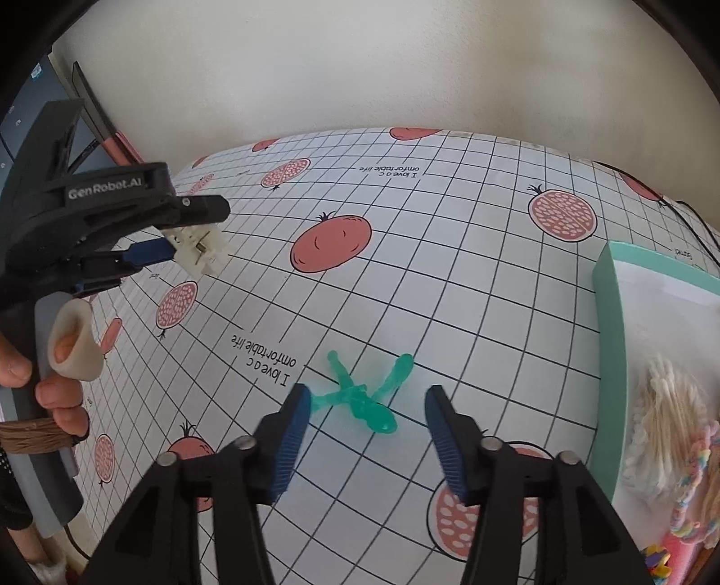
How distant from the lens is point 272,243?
271mm

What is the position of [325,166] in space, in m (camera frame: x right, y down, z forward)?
(-0.051, -0.195, 0.323)

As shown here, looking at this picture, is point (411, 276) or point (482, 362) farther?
point (411, 276)

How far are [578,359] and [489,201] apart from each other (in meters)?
0.15

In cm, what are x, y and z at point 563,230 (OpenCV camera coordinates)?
(16.4, -6.9, 17.6)

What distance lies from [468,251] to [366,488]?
17.6 cm

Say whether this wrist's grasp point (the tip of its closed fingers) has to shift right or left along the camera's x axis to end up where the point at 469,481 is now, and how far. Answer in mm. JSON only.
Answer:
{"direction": "right", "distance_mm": 28}

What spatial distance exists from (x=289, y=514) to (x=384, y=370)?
0.376 feet

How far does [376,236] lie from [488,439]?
19.0 centimetres

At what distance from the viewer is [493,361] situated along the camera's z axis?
0.497 feet

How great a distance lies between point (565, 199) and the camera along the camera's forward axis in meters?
0.19

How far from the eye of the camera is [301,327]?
205 mm

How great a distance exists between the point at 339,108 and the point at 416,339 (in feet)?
1.27

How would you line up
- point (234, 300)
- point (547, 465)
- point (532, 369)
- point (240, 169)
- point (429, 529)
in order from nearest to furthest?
point (547, 465)
point (429, 529)
point (532, 369)
point (234, 300)
point (240, 169)

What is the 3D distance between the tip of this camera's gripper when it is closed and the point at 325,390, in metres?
0.05

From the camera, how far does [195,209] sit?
0.410 feet

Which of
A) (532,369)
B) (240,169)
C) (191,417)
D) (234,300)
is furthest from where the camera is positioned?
(240,169)

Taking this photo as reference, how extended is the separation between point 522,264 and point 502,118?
23.9cm

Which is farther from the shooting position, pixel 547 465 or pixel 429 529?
pixel 429 529

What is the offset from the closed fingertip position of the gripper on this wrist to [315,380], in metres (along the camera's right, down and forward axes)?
(-0.033, 0.008, 0.051)

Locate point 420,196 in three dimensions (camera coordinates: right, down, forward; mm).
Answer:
(53, -111, 240)

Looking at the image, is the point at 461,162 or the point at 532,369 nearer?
the point at 532,369

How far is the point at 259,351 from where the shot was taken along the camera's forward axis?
20.6 cm

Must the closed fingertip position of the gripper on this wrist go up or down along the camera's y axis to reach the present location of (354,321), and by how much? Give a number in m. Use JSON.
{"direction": "up", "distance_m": 0.032}

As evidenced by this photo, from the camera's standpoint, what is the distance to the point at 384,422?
14.8 cm

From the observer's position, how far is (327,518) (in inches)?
5.17

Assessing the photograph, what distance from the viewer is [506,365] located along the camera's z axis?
148 millimetres
